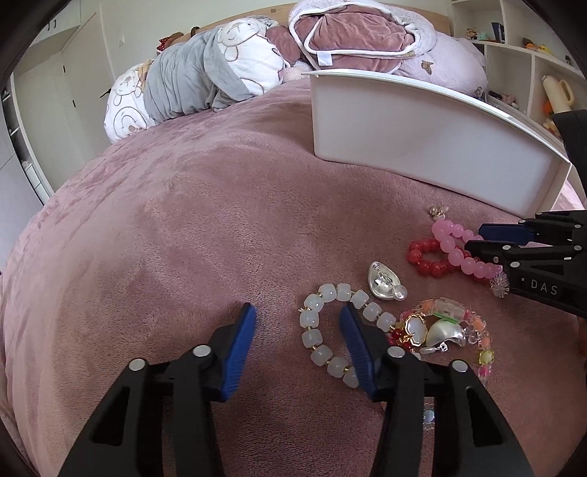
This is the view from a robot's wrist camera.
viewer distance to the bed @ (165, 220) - 5.2 in.
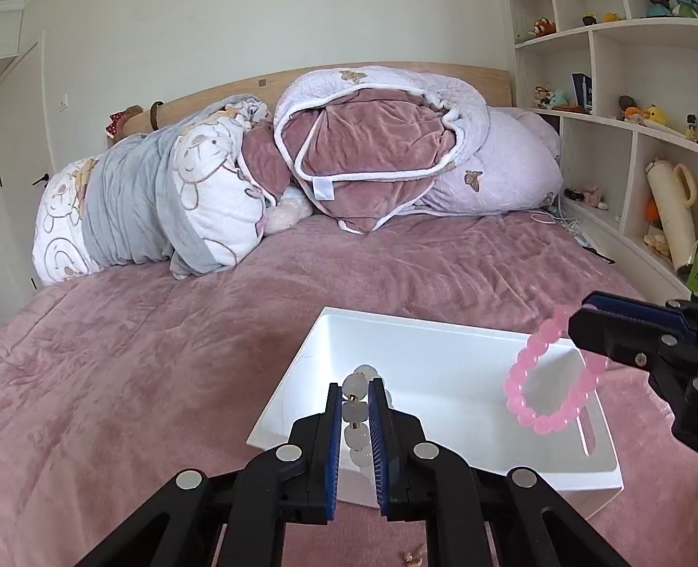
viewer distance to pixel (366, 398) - 4.9 in.
